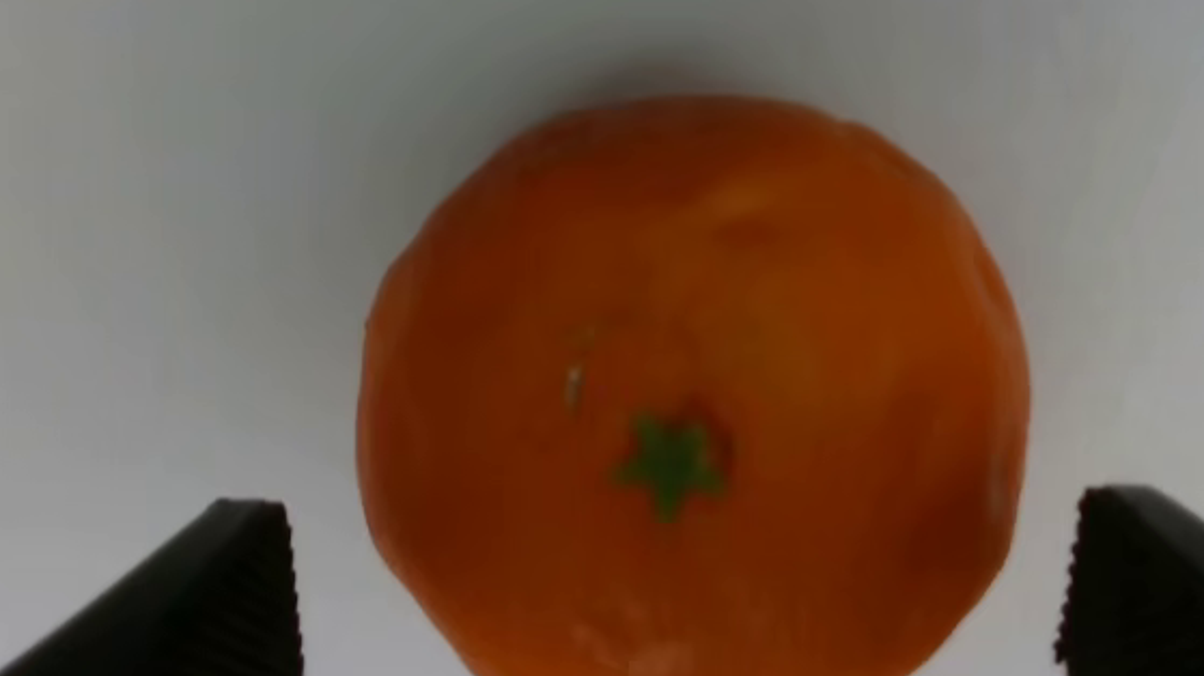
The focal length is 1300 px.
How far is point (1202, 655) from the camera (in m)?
0.097
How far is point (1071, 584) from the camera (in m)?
0.122
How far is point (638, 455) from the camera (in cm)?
13.5
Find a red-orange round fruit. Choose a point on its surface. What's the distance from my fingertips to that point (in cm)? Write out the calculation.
Where the fingertips would meet: pixel (676, 540), depth: about 12.4 cm
Red-orange round fruit: pixel (694, 429), depth: about 13.5 cm
Ahead = object depth - fingertip depth = 13.5 - 12.4 = 1.1 cm
Right of the fingertips: about 0.2 cm
Down from the fingertips: about -0.9 cm
Total distance = sqrt(ahead^2 + right^2 + down^2) = sqrt(1.1^2 + 0.2^2 + (-0.9)^2) = 1.4 cm
